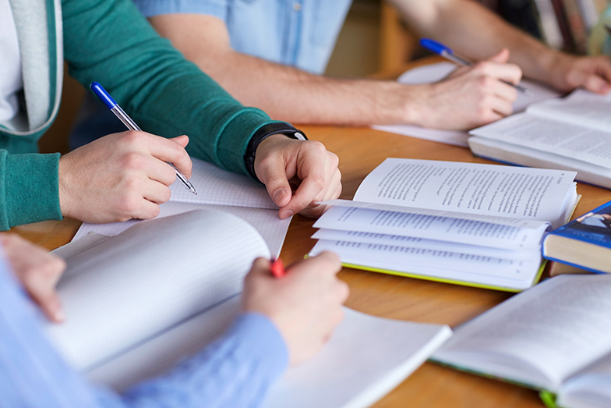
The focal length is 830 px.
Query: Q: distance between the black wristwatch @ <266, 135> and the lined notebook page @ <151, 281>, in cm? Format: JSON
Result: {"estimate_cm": 26.2}
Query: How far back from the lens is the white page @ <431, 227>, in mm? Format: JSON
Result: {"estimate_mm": 648}
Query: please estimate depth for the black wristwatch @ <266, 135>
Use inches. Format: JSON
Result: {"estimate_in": 30.9}
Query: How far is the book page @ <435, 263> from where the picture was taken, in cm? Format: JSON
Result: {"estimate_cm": 63.6}
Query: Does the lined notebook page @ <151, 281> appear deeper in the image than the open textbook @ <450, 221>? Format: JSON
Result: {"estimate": false}
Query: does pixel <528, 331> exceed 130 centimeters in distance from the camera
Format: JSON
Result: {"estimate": false}
